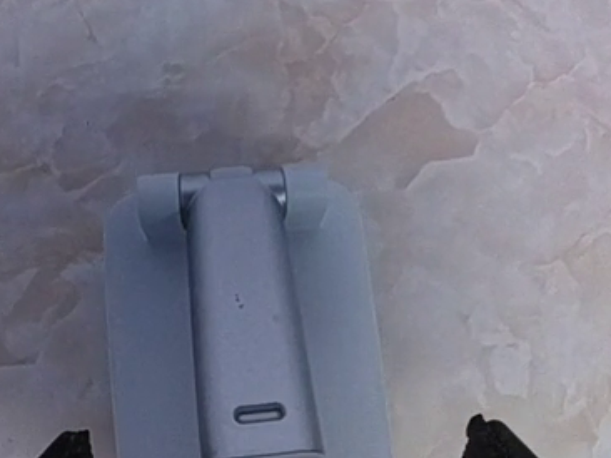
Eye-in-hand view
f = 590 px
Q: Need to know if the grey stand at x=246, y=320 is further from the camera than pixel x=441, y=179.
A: no
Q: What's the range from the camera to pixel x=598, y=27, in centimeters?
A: 19.6 cm
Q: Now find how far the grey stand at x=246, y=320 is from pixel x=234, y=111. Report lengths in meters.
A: 0.093 m
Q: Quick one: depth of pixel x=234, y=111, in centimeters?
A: 17.9 cm
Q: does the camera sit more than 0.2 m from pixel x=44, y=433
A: no
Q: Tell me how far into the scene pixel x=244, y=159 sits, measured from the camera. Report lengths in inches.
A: 6.9 in
